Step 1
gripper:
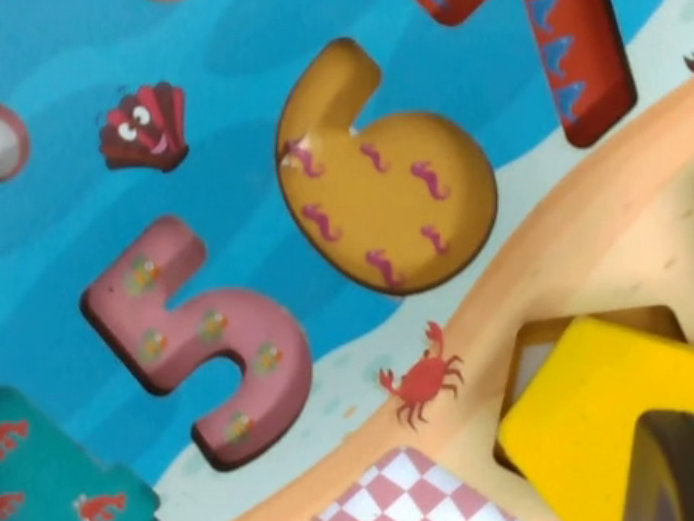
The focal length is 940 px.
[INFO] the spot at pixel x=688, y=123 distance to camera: 14 cm
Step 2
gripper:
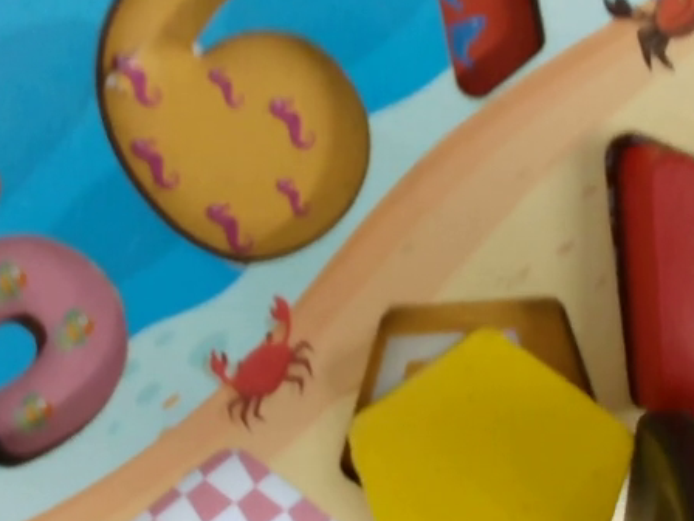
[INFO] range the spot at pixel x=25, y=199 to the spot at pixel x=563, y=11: 7 cm
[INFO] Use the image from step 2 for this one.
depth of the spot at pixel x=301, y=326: 12 cm
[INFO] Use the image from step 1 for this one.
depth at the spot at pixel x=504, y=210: 14 cm
